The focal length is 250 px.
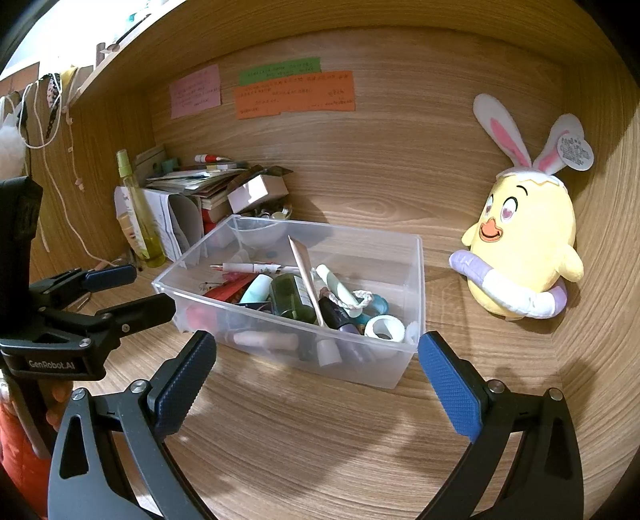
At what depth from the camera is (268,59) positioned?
283 millimetres

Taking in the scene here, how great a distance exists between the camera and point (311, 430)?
172mm

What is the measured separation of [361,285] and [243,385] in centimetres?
19.1

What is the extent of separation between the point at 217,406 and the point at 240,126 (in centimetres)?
41.8

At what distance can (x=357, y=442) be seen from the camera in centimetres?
16.0

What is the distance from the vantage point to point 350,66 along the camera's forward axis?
259 mm

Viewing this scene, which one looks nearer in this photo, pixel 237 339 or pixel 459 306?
pixel 237 339

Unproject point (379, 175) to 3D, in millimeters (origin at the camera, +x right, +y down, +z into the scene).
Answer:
(95, -135, 342)

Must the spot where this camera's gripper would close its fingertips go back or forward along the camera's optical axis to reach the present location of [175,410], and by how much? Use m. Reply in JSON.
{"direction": "back", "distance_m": 0.064}

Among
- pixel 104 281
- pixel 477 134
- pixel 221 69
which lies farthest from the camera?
pixel 221 69

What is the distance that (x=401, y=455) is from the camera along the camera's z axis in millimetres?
145

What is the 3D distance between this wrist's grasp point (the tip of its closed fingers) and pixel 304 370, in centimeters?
11.0

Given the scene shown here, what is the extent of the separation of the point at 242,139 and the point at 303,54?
0.184 m

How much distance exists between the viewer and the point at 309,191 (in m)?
0.399

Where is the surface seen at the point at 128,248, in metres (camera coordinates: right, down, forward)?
(-0.417, -0.038, 0.434)

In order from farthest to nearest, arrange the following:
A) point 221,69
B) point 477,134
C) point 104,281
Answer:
1. point 221,69
2. point 477,134
3. point 104,281

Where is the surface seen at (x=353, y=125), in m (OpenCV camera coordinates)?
(0.055, -0.202, 0.313)

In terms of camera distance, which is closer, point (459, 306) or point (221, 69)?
point (459, 306)

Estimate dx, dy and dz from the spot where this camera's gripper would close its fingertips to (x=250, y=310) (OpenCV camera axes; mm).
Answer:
(-53, -1, 59)

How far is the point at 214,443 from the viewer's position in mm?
157

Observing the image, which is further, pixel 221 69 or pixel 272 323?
pixel 221 69

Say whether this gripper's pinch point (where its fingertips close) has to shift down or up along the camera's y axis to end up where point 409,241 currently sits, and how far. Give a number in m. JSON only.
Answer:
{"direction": "up", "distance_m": 0.065}

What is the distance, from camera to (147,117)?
0.401 m

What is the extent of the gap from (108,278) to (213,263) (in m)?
0.149

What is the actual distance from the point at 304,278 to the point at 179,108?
45.2cm

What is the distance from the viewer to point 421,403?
18.0cm

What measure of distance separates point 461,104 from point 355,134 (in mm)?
164
